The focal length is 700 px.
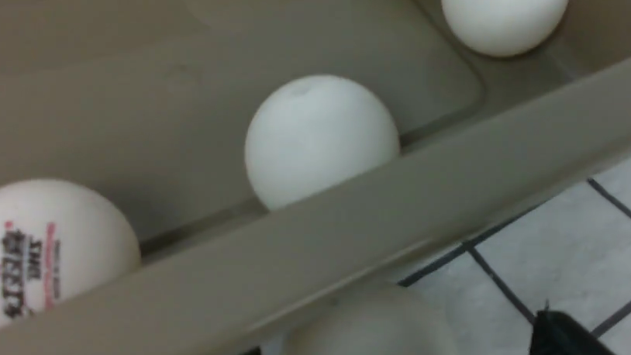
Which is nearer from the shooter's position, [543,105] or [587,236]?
[543,105]

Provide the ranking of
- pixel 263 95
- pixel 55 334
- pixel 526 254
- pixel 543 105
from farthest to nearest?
pixel 263 95, pixel 526 254, pixel 543 105, pixel 55 334

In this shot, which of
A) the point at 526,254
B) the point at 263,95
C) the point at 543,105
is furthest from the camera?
the point at 263,95

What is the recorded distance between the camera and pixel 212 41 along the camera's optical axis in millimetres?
231

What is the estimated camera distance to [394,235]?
0.091 meters

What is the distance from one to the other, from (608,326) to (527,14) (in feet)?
0.320

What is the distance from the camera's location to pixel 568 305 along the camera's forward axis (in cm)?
18.9

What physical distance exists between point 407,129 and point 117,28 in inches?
3.83

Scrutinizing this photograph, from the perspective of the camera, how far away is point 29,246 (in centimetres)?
14.5

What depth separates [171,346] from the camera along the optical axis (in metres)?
0.081

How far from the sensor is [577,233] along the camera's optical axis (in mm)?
202

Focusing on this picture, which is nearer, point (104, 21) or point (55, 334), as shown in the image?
point (55, 334)

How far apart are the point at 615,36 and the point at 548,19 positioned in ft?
0.074

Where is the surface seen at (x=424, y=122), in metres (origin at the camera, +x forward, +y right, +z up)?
(0.220, 0.034, 0.017)

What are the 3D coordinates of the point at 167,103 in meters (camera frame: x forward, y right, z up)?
(0.215, -0.044, 0.022)

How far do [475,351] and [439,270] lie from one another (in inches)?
0.97

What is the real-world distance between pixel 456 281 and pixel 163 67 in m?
0.111

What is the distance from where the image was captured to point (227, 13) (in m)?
0.238

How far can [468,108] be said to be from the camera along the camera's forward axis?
0.225 m

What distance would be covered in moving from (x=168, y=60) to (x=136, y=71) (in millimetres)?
11

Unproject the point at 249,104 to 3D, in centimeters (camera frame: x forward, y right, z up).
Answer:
(21.8, -2.0, 2.2)

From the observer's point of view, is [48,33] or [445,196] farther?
[48,33]

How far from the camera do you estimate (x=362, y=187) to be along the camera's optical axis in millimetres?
96
